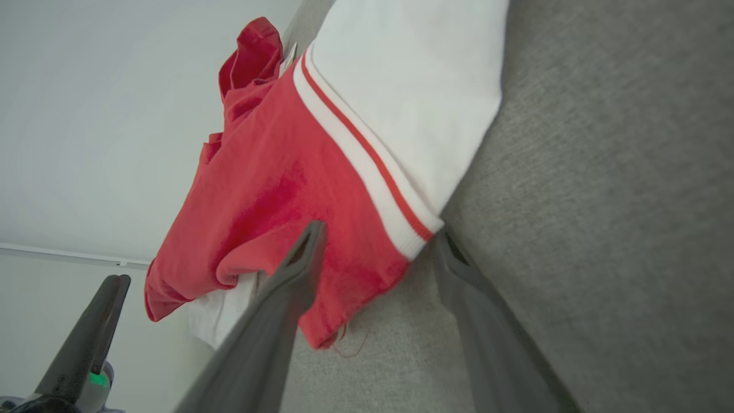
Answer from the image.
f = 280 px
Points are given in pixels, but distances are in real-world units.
The distance of pixel <621, 96> from pixel <566, 245> is about 42 mm.
The image puts pixel <621, 96> at a depth of 72 mm.
The segment joining pixel <615, 338> and pixel <406, 358> has a length of 69 mm.
